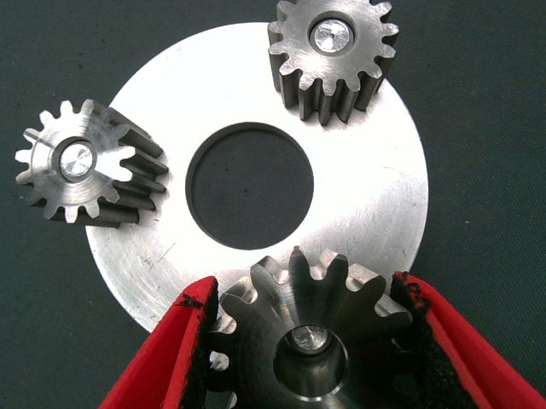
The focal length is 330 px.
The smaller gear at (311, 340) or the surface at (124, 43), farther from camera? The surface at (124, 43).
